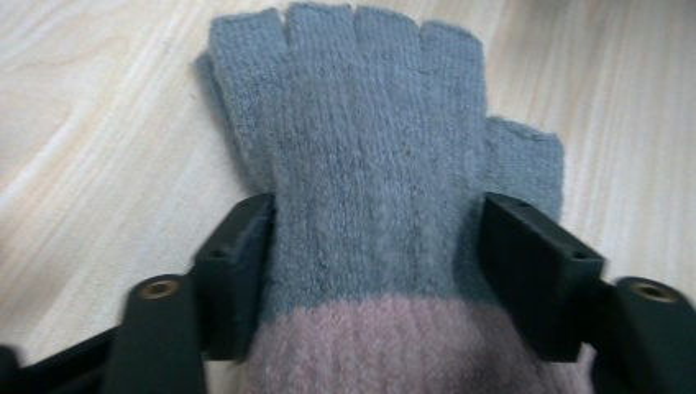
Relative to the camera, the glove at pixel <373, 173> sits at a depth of 8.7 centimetres.
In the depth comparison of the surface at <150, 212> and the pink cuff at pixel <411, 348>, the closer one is the pink cuff at pixel <411, 348>.
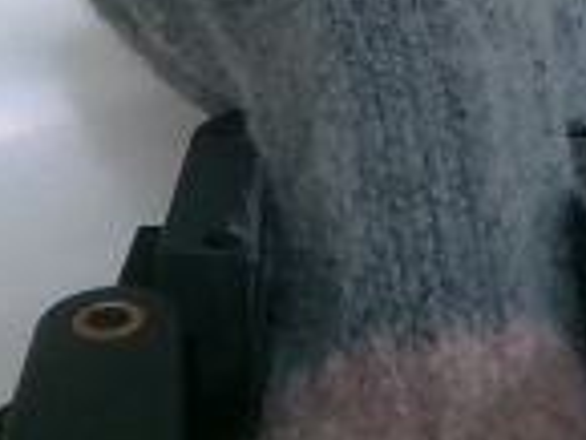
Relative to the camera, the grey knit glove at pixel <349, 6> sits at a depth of 8.7 centimetres.
